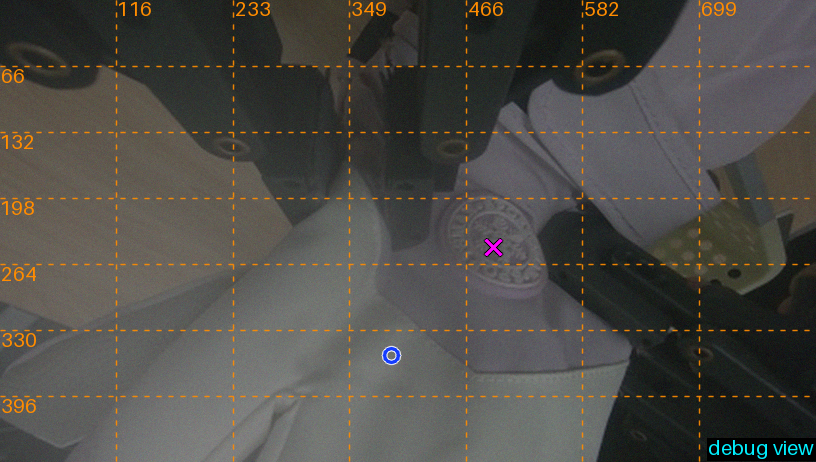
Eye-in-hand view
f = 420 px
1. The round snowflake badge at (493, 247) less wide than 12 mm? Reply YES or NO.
NO
